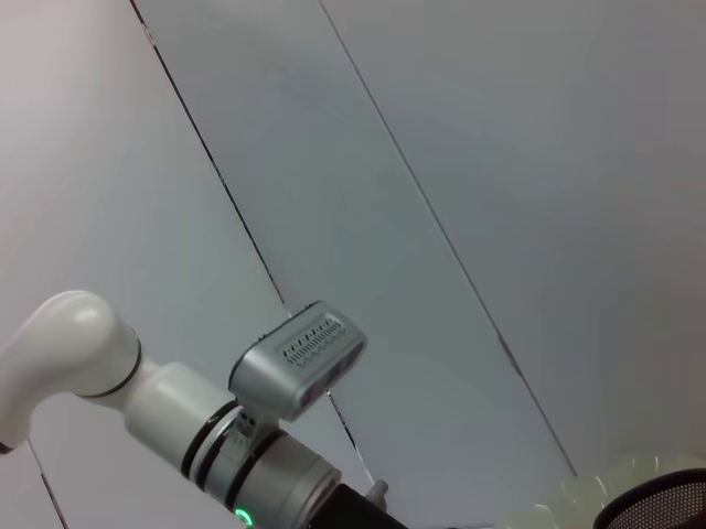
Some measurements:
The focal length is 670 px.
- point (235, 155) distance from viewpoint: 40.4 inches
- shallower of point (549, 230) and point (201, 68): point (549, 230)
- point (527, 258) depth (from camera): 25.9 inches
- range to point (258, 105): 36.8 inches
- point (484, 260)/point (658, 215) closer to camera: point (658, 215)
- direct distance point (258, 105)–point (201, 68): 5.9 inches
